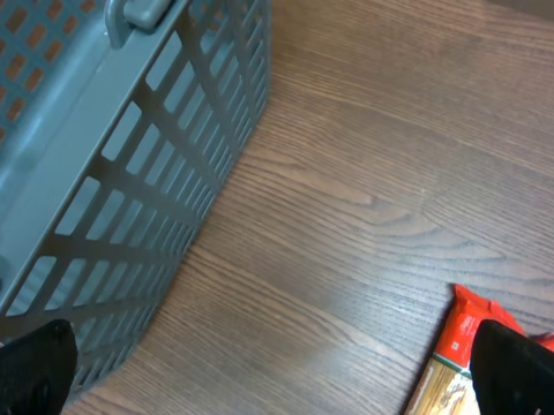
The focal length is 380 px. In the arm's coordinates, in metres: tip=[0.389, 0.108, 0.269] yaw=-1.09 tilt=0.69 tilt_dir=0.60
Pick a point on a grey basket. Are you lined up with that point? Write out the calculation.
Grey basket: pixel (80, 113)
Where the gripper would land if it went straight down: (294, 308)
Gap right in the picture ≈ -0.072 m
Gap up in the picture ≈ 0.076 m
Picture right, in the arm's axes = (cos(yaw), sin(yaw)) = (cos(-1.09), sin(-1.09)) = (0.462, -0.887)
Picture up, in the arm's axes = (-sin(yaw), cos(yaw)) = (0.887, 0.462)
Move = gap right × picture right + gap up × picture up = -0.072 × (0.462, -0.887) + 0.076 × (0.887, 0.462) = (0.034, 0.099) m
Target = tip + move = (0.389, 0.108) + (0.034, 0.099) = (0.423, 0.207) m
Distance to move = √(0.034² + 0.099²) = 0.105 m
Lined up (within 0.02 m)? 0.105 ≥ 0.02, so no
